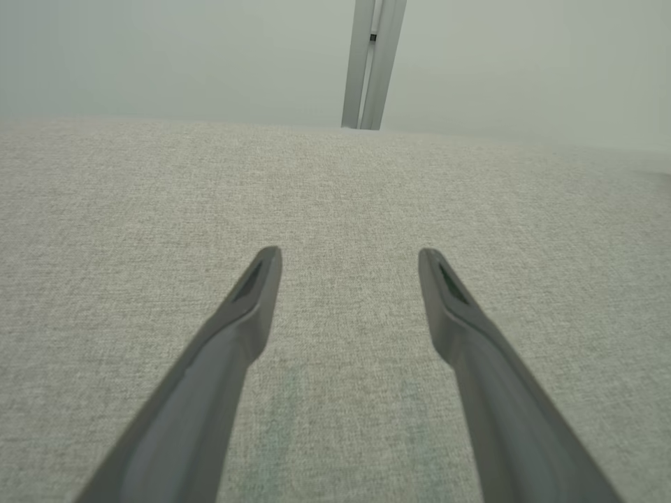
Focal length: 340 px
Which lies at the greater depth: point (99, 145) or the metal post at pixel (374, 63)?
the metal post at pixel (374, 63)
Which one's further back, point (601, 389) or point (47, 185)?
point (47, 185)
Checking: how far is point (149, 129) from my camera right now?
approx. 293 mm
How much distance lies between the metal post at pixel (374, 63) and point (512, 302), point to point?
approx. 535 mm
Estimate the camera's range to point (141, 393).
approx. 130 mm
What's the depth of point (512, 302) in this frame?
approx. 183 mm
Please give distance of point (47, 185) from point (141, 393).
approx. 170 mm
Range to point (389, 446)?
approx. 127 mm
